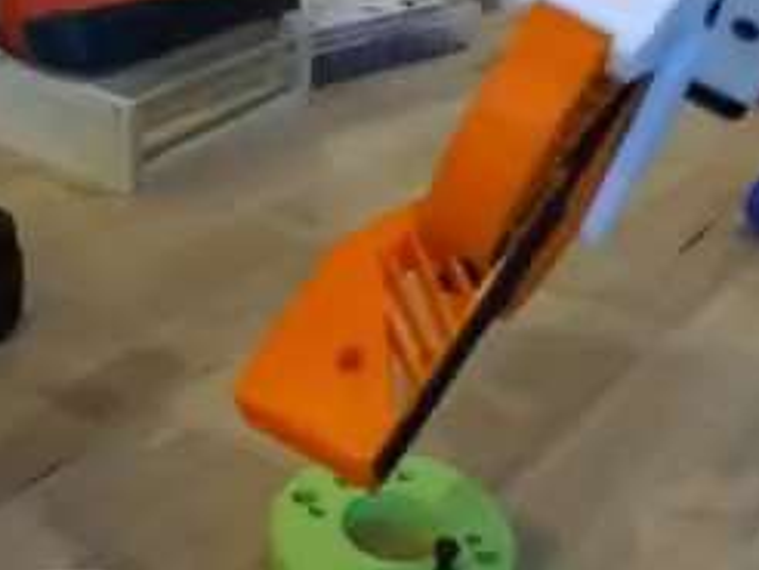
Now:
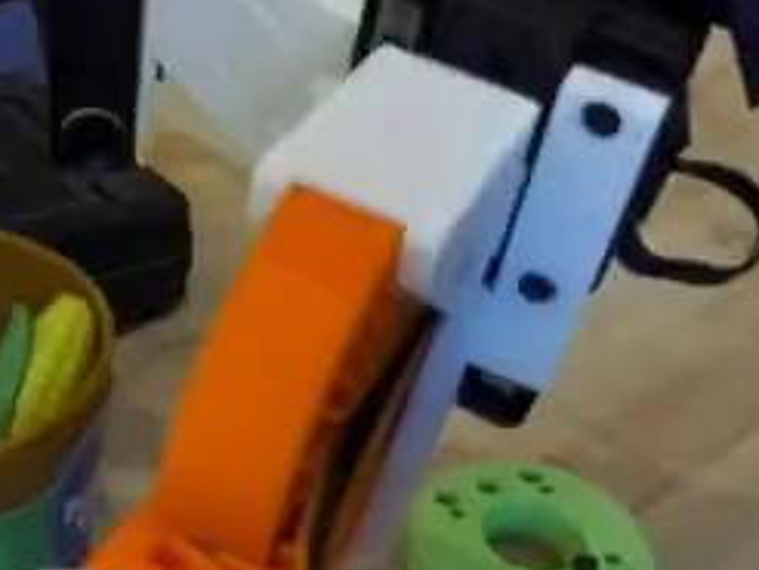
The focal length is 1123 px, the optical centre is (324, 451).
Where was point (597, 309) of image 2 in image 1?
hidden
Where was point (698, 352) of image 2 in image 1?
[544, 322]
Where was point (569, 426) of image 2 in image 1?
hidden
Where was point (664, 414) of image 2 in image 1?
[516, 387]
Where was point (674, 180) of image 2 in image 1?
hidden
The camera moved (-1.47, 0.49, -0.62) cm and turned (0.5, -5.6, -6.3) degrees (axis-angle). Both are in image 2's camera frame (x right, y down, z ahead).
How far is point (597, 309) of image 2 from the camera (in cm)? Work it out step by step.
In image 1: hidden, so can't triangulate
Estimated depth ~ 57.3 cm
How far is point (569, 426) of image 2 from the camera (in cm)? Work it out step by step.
In image 1: hidden, so can't triangulate
Estimated depth ~ 49.0 cm
